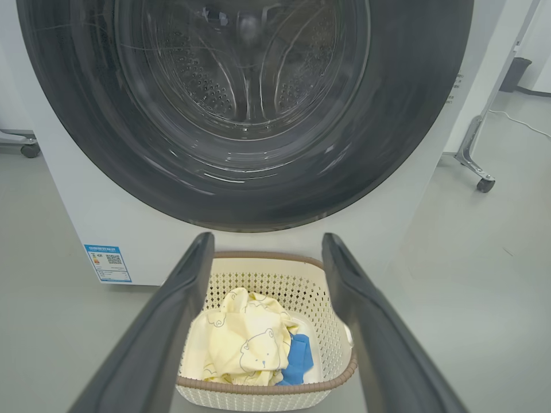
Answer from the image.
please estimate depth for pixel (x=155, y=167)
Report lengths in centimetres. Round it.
38 centimetres.
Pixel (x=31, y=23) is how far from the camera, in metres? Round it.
0.27 metres.
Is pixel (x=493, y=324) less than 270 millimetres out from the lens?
No.
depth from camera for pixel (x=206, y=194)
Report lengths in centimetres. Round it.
40 centimetres.
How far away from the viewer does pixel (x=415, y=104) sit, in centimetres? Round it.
33 centimetres.
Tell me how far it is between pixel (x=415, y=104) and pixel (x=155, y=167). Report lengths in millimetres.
338 millimetres.
